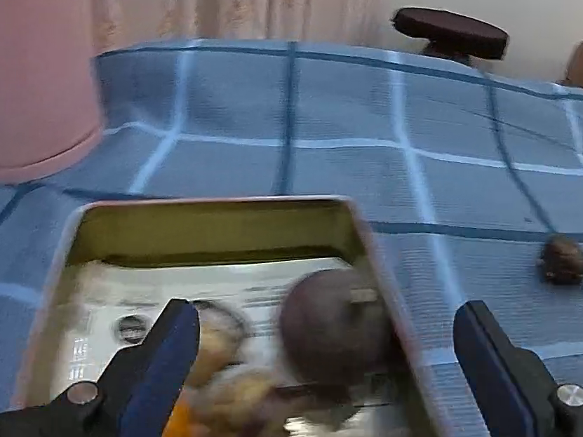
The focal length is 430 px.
Looking at the small fruit at (563, 259) and the round fruit at (330, 331), which would be longer if you measured them in real life?
[A] the small fruit [B] the round fruit
[B]
Which side of the image would the small fruit at (563, 259) move toward on its way to the tin at (362, 229), the left or the right?
[A] right [B] left
[B]
Moving the round fruit at (330, 331) toward the kettle: is that a move to the left or to the right in this view?
[A] left [B] right
[A]
The round fruit at (330, 331) is staying where it is; to get the small fruit at (563, 259) there, must it go farther from the camera or closer to it?
[A] closer [B] farther
[A]
In the photo, compared with the kettle, is the tin at (362, 229) down or up?
[A] up [B] down
[B]
The direction from the round fruit at (330, 331) to the tin at (362, 229) in the image: down or up?
[A] up [B] down
[A]
What is the depth of the round fruit at (330, 331) relative to the kettle, as seen from the camera: closer or farther?
[A] farther [B] closer
[B]
Should the small fruit at (563, 259) go down or up in the frame in order to reach the kettle?
[A] down [B] up
[B]
